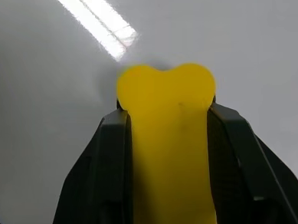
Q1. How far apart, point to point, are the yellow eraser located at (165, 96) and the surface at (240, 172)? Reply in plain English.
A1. Between the yellow eraser located at (165, 96) and the surface at (240, 172), the distance is 0.034 meters.

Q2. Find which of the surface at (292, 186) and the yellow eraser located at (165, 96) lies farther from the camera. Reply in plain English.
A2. Of the surface at (292, 186) and the yellow eraser located at (165, 96), the one with the larger depth is the yellow eraser located at (165, 96).

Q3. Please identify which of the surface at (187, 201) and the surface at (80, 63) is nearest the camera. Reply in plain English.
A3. Comparing the surface at (187, 201) and the surface at (80, 63), the smaller distance from the camera belongs to the surface at (187, 201).

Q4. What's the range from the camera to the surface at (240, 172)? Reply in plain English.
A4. The surface at (240, 172) has a depth from the camera of 0.068 meters.

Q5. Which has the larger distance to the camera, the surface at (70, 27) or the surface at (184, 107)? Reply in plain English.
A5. Of the surface at (70, 27) and the surface at (184, 107), the camera is farther from the surface at (70, 27).

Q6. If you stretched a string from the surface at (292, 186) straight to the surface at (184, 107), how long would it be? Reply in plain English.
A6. Taking depth into account, the surface at (292, 186) and the surface at (184, 107) are 0.037 meters apart.

